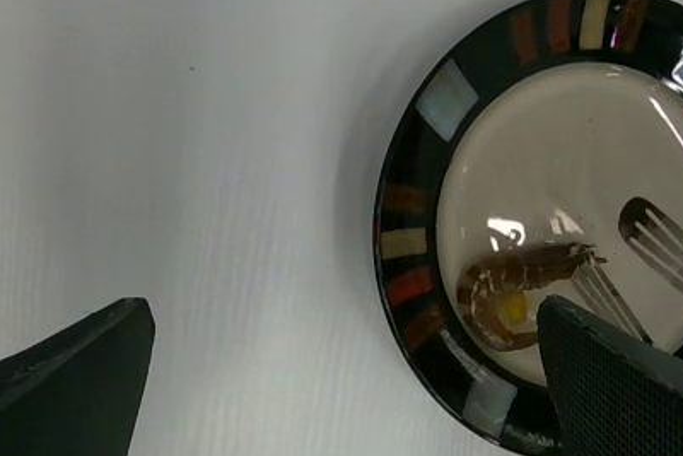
In this image, how far are the gripper's fingertips from the brown shrimp at column 494, row 277? Tell me briefly.
=> The separation between the fingertips and the brown shrimp at column 494, row 277 measures 7.1 inches.
Is the plate at column 589, row 99 at a distance of less than 20 inches from the tips of the gripper fingers? Write 1 for yes and 0 for no.
=> 1
